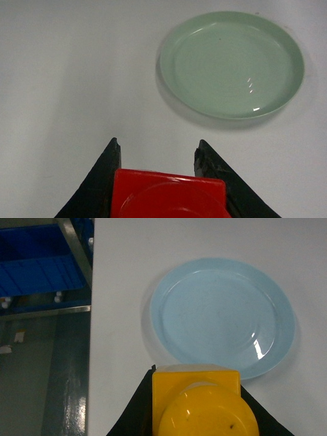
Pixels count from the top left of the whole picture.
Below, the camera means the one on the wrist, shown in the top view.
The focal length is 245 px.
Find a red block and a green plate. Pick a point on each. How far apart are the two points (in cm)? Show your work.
Red block: at (171, 202), depth: about 6.4 cm
Green plate: at (231, 64), depth: about 34.2 cm
Difference in the image plane: about 14.4 cm
Depth difference = 34.2 - 6.4 = 27.8 cm
Straight-line distance = sqrt(difference in the image plane^2 + depth difference^2) = sqrt(14.4^2 + 27.8^2) = 31.3 cm
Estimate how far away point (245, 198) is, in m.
0.069
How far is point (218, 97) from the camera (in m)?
0.316
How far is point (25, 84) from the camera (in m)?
0.390
